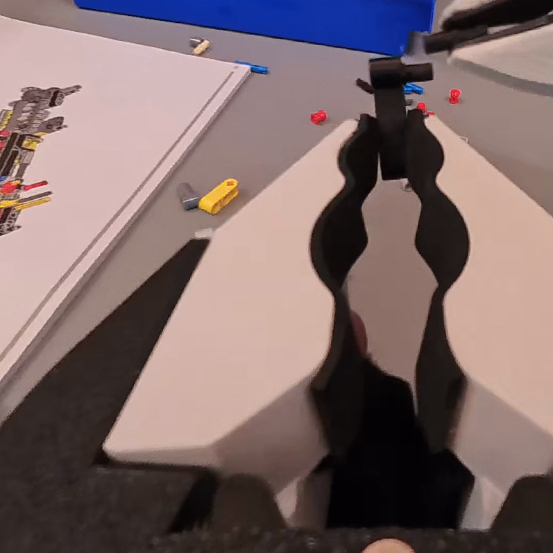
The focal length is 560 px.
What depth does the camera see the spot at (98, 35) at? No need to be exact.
0.43 metres from the camera.
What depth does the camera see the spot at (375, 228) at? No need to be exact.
0.30 metres from the camera.
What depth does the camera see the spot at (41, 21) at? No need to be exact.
0.45 metres from the camera.
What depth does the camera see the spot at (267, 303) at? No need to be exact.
0.09 metres from the camera.
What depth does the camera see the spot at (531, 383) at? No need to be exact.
0.07 metres from the camera.
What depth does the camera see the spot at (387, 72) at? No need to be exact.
0.13 metres from the camera.
